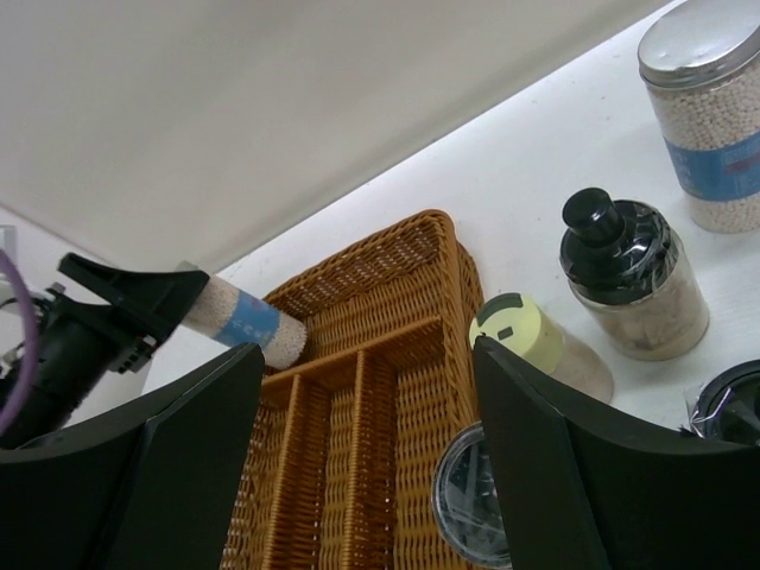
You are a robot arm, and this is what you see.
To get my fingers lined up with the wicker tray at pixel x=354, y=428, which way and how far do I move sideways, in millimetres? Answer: About 17mm to the left.
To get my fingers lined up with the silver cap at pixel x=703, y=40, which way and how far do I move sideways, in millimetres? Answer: About 168mm to the right.
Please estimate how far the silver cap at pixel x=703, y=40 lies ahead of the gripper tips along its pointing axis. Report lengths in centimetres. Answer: 16.4cm more.
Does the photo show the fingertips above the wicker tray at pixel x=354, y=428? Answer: Yes.
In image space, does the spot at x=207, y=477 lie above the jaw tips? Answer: No.
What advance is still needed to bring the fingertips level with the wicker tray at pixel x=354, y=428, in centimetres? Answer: Around 7.5cm forward.
